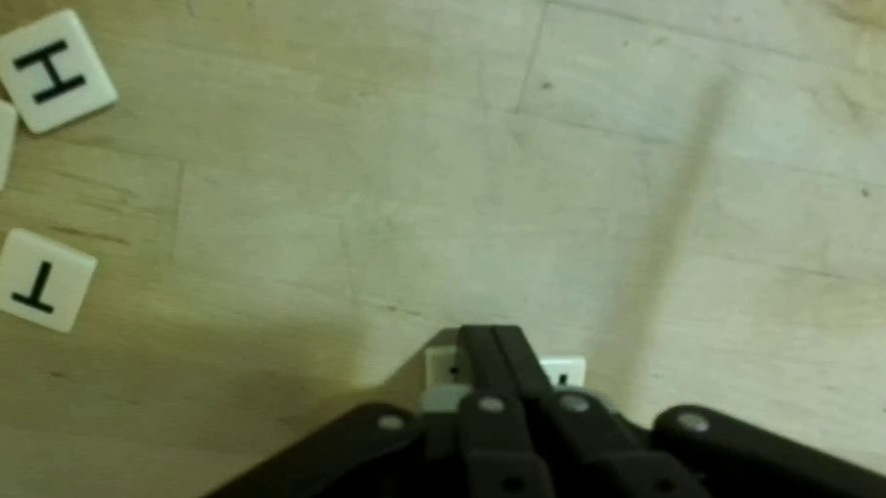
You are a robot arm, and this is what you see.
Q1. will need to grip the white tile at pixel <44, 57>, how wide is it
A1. 1.9 cm

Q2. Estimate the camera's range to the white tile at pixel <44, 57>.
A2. 13.9 cm

